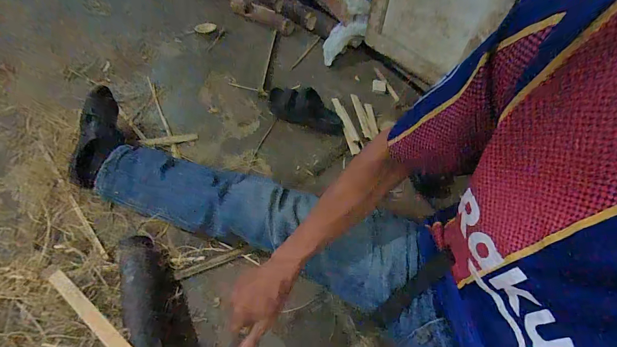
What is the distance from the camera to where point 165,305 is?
0.580 m

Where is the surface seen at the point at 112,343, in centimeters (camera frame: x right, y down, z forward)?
(-30.5, 26.5, 47.2)

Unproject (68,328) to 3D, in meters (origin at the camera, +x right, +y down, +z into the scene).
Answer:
(-0.434, 0.281, 0.547)

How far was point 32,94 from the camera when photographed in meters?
0.845

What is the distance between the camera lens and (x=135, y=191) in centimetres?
73.6

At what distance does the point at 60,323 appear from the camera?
1.802 ft

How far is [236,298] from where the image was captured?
465 millimetres

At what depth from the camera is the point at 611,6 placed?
16.8cm

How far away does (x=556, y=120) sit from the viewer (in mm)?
204

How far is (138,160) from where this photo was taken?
749 millimetres

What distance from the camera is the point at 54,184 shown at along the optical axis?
727 millimetres

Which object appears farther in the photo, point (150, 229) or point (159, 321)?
point (150, 229)

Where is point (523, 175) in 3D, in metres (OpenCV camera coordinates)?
(0.165, 0.001, 0.232)

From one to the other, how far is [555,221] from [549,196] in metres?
0.017

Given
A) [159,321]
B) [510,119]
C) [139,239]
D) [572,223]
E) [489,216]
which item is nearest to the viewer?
[572,223]

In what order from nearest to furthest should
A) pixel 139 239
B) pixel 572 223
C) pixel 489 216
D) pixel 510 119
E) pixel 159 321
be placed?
1. pixel 572 223
2. pixel 510 119
3. pixel 489 216
4. pixel 159 321
5. pixel 139 239

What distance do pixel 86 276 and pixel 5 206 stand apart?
281mm

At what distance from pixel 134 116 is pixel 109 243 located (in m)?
0.426

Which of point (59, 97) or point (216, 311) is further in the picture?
point (59, 97)

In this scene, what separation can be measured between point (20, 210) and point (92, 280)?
0.255m

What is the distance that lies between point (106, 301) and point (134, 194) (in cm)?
24.8

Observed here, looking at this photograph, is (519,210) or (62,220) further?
(62,220)

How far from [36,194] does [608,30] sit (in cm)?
96.7
